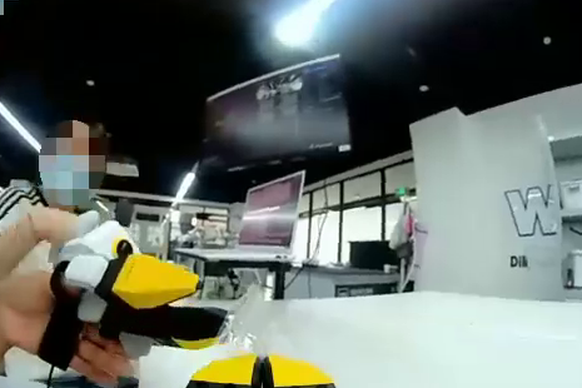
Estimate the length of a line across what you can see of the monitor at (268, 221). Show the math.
Real span ≈ 22.1 cm
Opposite edges: (264, 245), (276, 180)
Apparent span = √((276 - 264)² + (245 - 180)²) = 66 px
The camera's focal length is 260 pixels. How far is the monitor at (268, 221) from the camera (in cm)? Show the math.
Depth = focal length × real span / apparent span = 260 × 22.1 / 66 = 87.1 cm
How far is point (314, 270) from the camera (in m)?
2.519
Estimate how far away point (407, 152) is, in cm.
347.7
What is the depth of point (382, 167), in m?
3.933
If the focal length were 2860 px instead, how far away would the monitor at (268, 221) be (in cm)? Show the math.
Depth = focal length × real span / apparent span = 2860 × 22.1 / 66 = 957.7 cm
